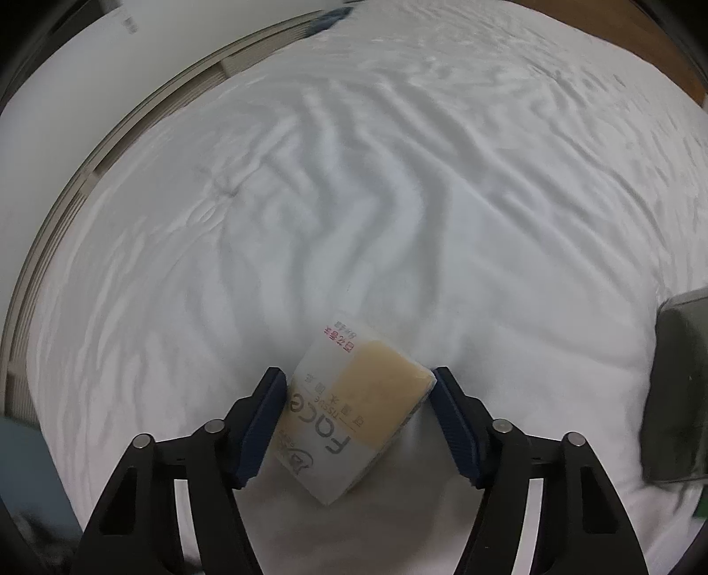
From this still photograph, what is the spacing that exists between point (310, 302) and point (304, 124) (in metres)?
0.151

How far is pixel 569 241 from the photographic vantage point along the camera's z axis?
0.327ft

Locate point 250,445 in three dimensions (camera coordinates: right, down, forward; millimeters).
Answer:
(-29, 41, 68)

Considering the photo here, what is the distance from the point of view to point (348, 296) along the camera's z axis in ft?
0.363

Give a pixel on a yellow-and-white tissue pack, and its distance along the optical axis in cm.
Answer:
(354, 411), 8.5 cm

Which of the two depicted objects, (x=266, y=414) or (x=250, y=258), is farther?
(x=250, y=258)

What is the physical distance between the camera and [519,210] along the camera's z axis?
0.111m

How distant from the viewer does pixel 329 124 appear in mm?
169

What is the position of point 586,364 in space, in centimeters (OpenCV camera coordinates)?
(9.2, 2.5, 7.8)

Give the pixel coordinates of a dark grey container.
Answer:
(682, 389)

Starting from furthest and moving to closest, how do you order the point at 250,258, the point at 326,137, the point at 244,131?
the point at 244,131, the point at 326,137, the point at 250,258

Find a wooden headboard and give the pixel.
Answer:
(620, 35)

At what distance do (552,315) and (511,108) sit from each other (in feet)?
0.587

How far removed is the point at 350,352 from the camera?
9.2 centimetres

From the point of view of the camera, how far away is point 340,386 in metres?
0.089

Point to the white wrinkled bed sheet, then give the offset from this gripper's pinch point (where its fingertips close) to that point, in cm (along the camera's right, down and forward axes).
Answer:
[354, 176], offset (-0.1, -10.4, 1.0)

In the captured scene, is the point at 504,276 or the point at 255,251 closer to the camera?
the point at 504,276

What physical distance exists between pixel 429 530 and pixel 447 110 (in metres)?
0.236

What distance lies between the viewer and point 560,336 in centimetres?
8.5

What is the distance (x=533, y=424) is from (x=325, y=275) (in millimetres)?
102

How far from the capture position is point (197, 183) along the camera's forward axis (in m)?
0.174
